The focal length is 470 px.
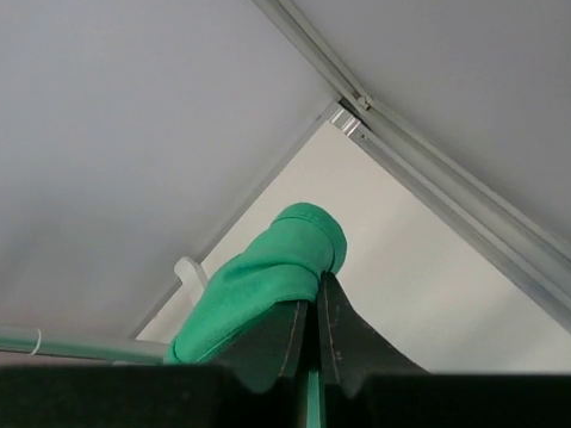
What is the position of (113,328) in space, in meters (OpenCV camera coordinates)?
(-0.273, 0.183, 0.754)

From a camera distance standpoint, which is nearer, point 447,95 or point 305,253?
point 305,253

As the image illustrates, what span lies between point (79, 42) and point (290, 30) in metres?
0.244

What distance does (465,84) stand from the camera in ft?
1.010

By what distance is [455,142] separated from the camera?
1.546 ft

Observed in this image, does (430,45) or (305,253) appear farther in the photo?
(430,45)

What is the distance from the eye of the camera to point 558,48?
0.627 ft

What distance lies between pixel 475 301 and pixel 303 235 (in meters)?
0.370

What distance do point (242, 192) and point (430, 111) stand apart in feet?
1.142

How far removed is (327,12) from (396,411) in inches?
18.32

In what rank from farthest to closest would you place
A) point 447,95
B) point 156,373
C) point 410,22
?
point 447,95 → point 410,22 → point 156,373

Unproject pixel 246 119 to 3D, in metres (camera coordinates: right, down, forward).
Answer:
(-0.053, -0.130, 0.655)

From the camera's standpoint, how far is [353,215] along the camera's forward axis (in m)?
0.581

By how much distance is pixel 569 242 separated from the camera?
42.5 centimetres

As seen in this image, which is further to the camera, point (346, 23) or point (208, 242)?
point (208, 242)

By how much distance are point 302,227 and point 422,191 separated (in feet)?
1.414

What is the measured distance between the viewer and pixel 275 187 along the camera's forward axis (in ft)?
2.244

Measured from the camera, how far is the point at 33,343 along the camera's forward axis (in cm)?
41.8

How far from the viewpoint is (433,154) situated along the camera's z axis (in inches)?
22.41

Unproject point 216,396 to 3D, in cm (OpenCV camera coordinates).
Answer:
(-0.5, 1.4, 3.5)

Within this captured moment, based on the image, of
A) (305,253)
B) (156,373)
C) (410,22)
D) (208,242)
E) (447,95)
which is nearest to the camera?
(156,373)

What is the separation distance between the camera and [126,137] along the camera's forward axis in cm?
59.2

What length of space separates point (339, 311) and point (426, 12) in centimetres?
22.2
